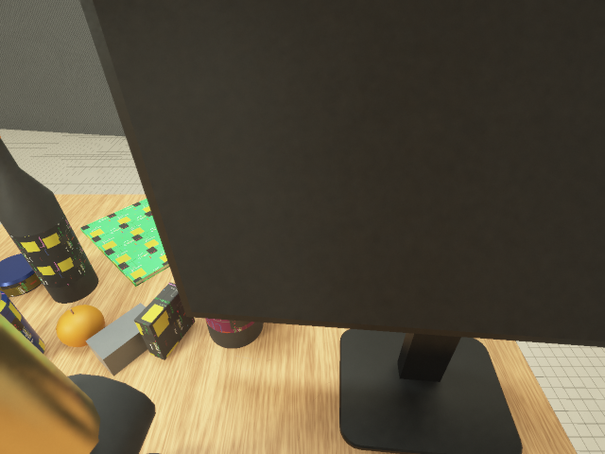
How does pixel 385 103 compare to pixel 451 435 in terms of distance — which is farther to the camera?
pixel 451 435

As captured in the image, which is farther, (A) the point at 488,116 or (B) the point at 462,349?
(B) the point at 462,349

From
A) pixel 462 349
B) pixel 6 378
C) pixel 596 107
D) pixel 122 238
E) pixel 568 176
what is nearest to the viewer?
pixel 6 378

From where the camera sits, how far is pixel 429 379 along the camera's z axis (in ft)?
1.559

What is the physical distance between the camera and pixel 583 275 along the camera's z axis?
0.323 metres

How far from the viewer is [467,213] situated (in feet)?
0.959

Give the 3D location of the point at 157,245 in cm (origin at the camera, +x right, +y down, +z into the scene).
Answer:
(-29.5, 3.8, 70.4)

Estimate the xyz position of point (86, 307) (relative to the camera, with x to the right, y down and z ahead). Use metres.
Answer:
(-0.328, 0.123, 0.525)

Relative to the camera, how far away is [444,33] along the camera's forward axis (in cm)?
21.4

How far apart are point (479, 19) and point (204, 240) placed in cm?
27.8

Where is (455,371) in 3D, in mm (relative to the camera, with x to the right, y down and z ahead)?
(216, 204, 489)

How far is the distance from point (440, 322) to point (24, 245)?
1.932ft

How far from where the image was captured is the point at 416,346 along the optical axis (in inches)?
16.98

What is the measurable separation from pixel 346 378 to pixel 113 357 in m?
0.325

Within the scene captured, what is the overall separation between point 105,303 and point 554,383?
167.7 centimetres

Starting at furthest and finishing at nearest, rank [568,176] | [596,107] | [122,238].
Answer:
1. [122,238]
2. [568,176]
3. [596,107]

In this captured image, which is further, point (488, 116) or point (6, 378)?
point (488, 116)

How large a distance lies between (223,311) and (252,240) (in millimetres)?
121

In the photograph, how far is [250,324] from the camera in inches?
20.15

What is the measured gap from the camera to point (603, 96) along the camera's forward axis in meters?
0.228

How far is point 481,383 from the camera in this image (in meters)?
0.475

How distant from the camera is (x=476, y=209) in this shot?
0.949 feet

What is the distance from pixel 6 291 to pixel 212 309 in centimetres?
44.9
